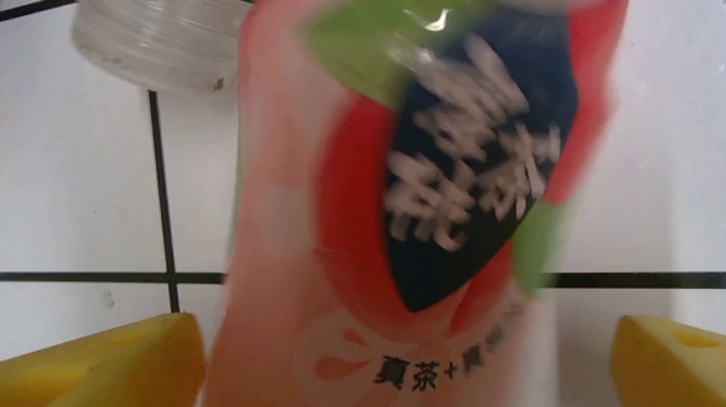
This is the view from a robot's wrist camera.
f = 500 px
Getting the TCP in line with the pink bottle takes 0.003 metres right and 0.057 metres up.
